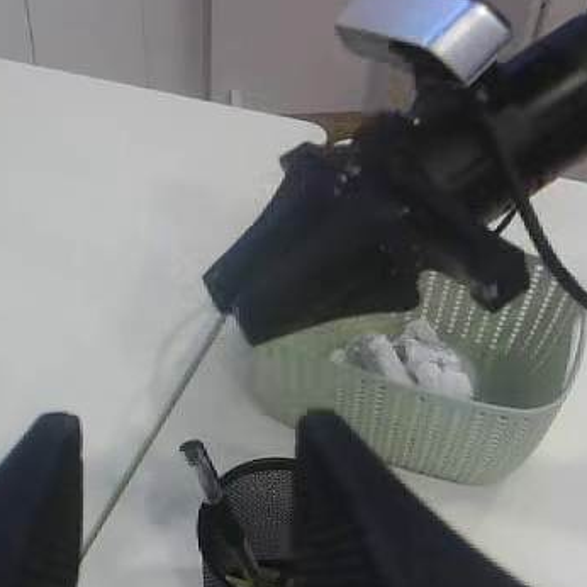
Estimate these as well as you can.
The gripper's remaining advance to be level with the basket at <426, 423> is 33.5 centimetres.
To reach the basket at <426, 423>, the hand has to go right.
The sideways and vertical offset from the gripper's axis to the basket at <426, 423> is 14.9 centimetres right and 20.6 centimetres down.
